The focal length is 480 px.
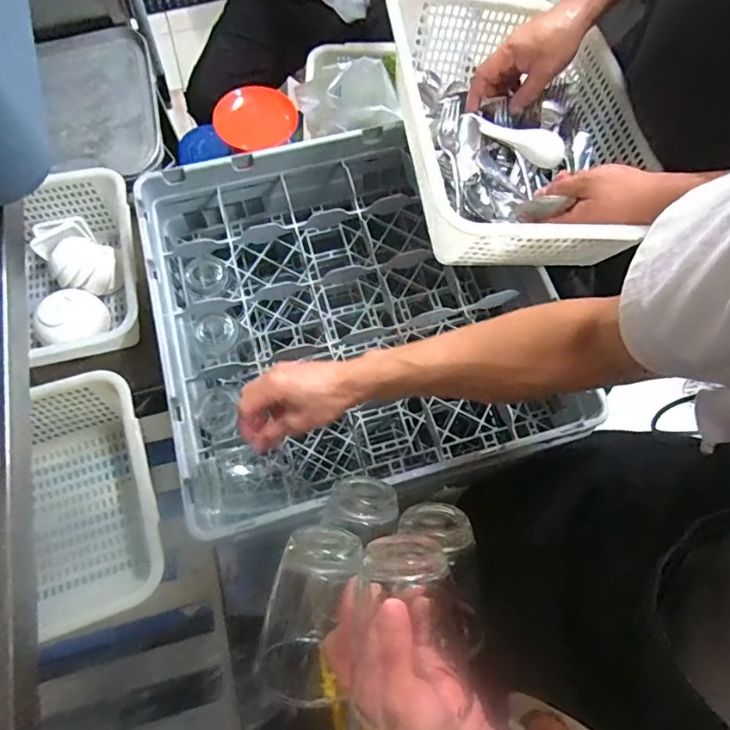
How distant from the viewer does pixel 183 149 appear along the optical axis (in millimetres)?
1156

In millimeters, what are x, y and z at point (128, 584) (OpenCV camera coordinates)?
(-329, 305, 671)

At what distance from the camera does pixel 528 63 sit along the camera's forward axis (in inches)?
23.33

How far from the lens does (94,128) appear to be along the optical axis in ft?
3.030

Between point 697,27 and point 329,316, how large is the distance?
1.733 ft

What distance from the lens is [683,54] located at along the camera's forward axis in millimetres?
506

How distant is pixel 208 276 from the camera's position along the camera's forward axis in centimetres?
69.6

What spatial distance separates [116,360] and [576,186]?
27.36 inches

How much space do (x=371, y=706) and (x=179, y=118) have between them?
5.675ft

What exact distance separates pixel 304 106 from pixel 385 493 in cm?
81.2

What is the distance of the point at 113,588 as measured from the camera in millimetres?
667

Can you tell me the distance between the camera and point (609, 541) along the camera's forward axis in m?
0.477

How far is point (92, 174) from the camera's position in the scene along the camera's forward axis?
2.516 ft

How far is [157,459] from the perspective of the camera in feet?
2.370

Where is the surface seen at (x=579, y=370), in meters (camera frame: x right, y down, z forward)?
(0.179, 0.005, 0.401)

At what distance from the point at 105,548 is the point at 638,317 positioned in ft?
2.366

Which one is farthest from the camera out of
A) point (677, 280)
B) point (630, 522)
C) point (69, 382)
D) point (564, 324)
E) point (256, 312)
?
point (256, 312)

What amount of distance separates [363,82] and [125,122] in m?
0.466

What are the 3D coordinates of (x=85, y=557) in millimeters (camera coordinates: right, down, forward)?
(-394, 271, 681)

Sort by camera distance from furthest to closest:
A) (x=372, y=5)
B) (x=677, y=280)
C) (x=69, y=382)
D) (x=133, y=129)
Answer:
(x=372, y=5) → (x=133, y=129) → (x=69, y=382) → (x=677, y=280)

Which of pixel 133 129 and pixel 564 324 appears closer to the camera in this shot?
pixel 564 324

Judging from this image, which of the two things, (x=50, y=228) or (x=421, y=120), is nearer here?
(x=421, y=120)

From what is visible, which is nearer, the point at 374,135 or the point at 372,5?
the point at 374,135
